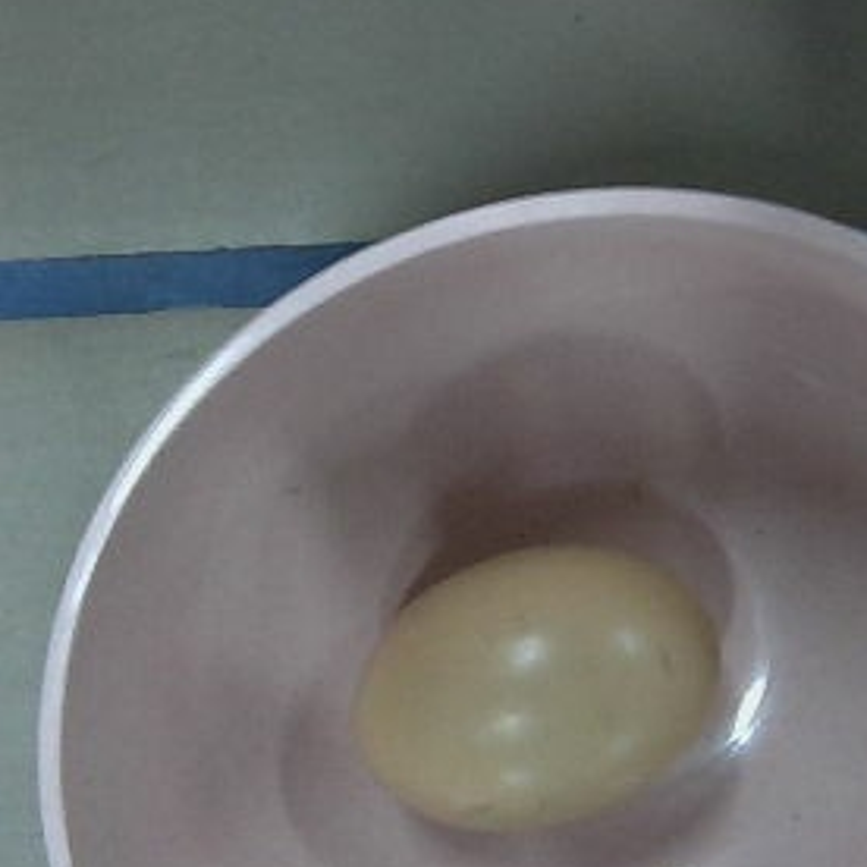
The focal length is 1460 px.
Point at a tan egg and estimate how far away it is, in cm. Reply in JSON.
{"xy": [538, 686], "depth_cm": 21.7}
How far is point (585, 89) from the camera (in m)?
0.239
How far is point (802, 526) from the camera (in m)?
0.240
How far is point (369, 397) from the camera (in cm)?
22.2
